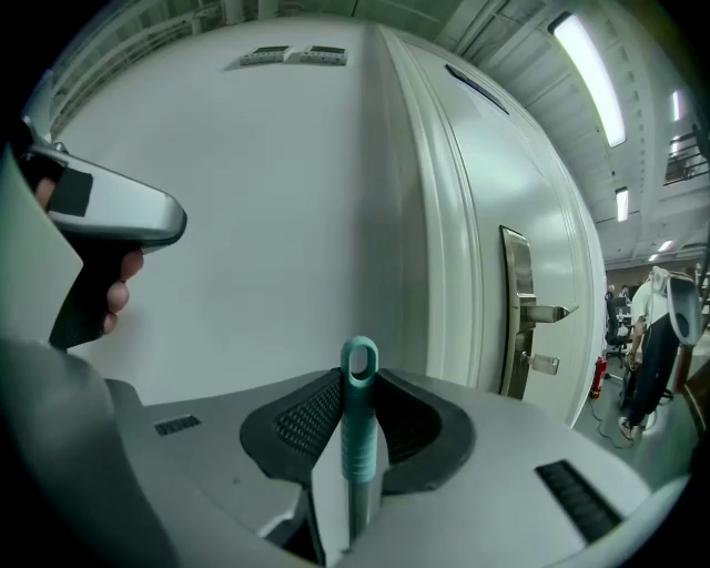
[request] Need depth of the spot at (358, 422) from the camera. Use metres. Leave out the unit.
[reply] 0.09
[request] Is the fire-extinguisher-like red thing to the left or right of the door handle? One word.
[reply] Right
[request] How far away from the viewer does point (334, 265) sit? Use metres. Leave out the unit.
[reply] 0.14
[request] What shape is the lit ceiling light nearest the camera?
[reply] It's a long, narrow bar that looks slightly curved through the lens.
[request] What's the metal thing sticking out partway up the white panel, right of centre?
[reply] It's a lever door handle on a metal plate.
